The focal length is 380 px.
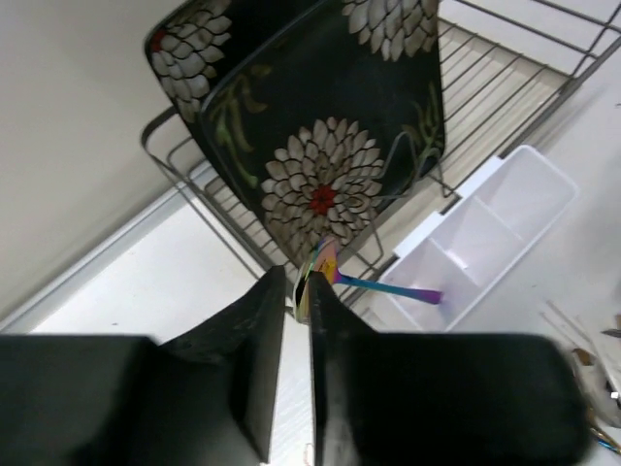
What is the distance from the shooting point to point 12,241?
409 mm

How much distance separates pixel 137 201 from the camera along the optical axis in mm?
485

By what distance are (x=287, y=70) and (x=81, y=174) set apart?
29.3cm

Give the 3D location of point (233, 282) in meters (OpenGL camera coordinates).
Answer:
(-0.085, -0.051, -0.419)

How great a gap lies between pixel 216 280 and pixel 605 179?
0.430 meters

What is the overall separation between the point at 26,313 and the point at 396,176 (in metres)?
0.459

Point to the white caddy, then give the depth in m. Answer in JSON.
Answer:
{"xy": [490, 228], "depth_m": 0.261}

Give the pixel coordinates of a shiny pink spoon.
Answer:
(335, 276)

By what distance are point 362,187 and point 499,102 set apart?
0.701ft

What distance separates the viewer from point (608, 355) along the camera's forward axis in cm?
32.5

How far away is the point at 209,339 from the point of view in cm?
8.0

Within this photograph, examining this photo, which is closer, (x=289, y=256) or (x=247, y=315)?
(x=247, y=315)

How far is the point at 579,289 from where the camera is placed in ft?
1.156

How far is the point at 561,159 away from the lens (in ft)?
1.364

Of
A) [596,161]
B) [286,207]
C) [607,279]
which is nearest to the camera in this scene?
[286,207]

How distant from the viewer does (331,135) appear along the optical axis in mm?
296

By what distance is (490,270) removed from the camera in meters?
0.249

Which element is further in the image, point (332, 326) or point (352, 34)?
point (352, 34)

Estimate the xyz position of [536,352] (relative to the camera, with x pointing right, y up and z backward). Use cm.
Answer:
(2.0, -1.0, -3.4)
